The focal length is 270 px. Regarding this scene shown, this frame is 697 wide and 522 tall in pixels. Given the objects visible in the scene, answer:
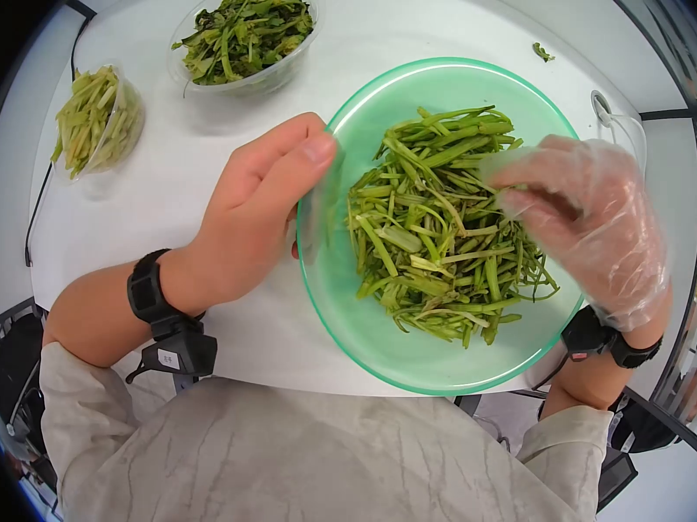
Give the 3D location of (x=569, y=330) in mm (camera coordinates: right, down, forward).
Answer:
(158, 49, 138)

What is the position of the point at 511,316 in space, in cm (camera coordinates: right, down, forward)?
(14.3, 4.9, 20.0)

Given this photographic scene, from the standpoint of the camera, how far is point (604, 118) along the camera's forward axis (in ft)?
0.632

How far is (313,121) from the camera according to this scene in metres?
0.135

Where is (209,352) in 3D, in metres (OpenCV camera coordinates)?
(-0.103, 0.065, 0.170)

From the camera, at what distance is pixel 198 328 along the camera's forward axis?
0.591 feet

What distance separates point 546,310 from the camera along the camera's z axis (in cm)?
19.0

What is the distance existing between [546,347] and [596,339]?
0.055 metres

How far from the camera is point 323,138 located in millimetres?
119

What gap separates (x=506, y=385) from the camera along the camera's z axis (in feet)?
0.901

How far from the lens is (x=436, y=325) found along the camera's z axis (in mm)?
203

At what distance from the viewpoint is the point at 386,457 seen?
0.678 ft

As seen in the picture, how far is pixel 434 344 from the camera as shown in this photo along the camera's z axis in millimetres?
197
